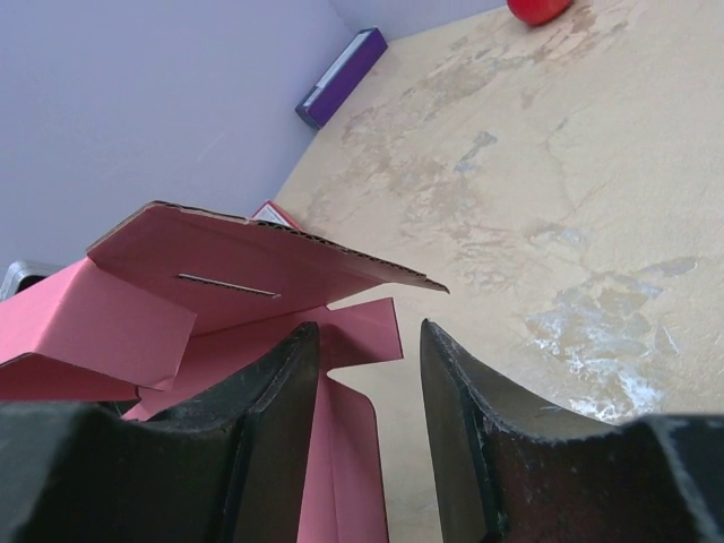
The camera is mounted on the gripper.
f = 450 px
1. What is the distance between the camera and the spot at (618, 37)? Give it in m.
0.434
2. So how far away from us is the spot at (155, 31) in this picture? Give it in m.
0.599
3. Is the spot at (274, 37) less than 0.5 meters out from the lens? True or false?
False.
